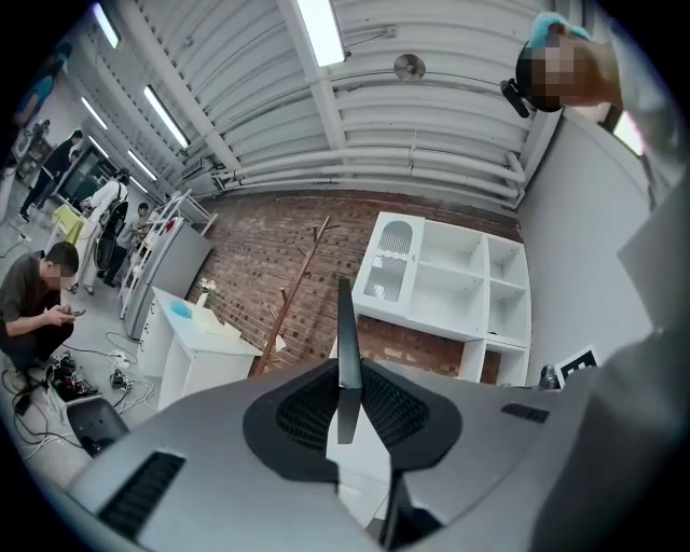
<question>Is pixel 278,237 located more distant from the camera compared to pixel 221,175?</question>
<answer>no</answer>
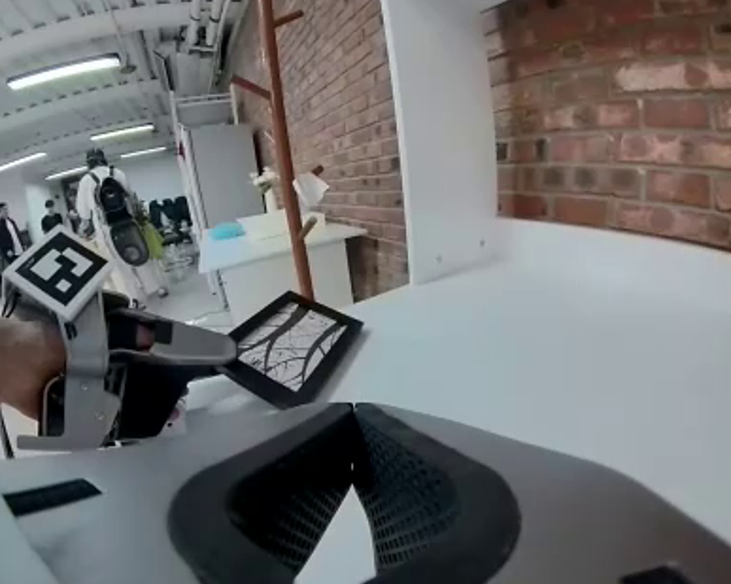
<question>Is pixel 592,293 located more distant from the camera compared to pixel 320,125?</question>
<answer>no</answer>
